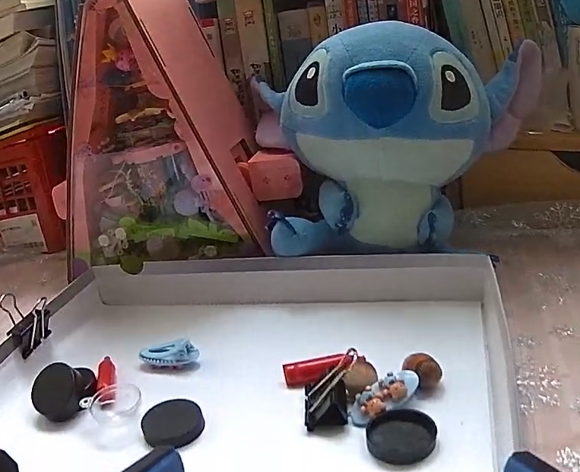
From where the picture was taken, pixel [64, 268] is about 51 cm away.
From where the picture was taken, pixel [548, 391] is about 26 cm away.
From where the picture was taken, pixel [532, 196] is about 44 cm away.
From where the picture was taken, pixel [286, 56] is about 52 cm away.
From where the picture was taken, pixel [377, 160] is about 37 cm away.
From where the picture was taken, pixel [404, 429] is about 25 cm away.
